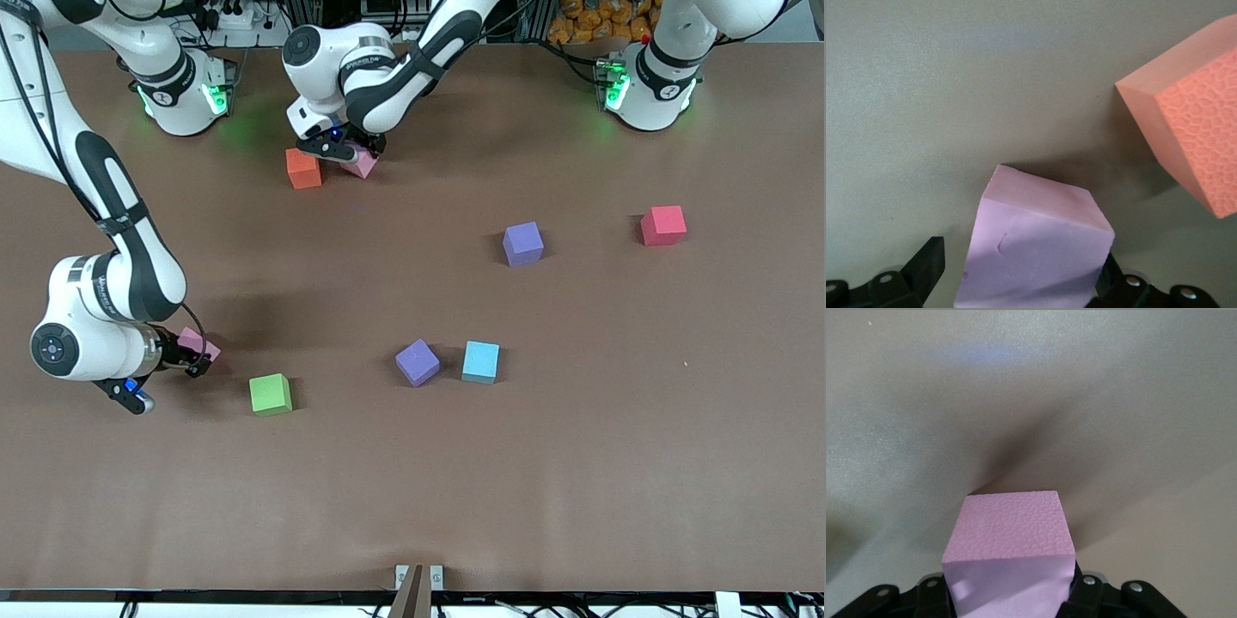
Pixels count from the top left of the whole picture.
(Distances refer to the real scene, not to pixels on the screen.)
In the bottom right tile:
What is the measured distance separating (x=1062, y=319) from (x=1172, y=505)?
139 millimetres

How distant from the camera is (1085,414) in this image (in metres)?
0.144

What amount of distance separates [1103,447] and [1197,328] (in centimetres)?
7.9

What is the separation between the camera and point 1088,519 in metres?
0.174

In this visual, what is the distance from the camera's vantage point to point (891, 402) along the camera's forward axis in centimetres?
13.5

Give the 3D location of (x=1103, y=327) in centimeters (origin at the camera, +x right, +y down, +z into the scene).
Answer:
(3.6, -7.1, 12.7)

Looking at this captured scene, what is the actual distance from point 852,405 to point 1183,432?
193 millimetres

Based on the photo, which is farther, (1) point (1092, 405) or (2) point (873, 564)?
(2) point (873, 564)

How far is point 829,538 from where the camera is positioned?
0.166 m

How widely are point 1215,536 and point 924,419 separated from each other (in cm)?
22.0

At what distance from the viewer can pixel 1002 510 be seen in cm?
14.0

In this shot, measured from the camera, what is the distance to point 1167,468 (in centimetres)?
16.2

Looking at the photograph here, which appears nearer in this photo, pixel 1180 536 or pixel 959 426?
pixel 959 426

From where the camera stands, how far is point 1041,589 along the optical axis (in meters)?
0.111

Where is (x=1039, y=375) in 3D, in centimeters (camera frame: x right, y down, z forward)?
(0.3, -4.8, 13.5)

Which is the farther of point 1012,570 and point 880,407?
point 880,407

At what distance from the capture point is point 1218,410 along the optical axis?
148mm
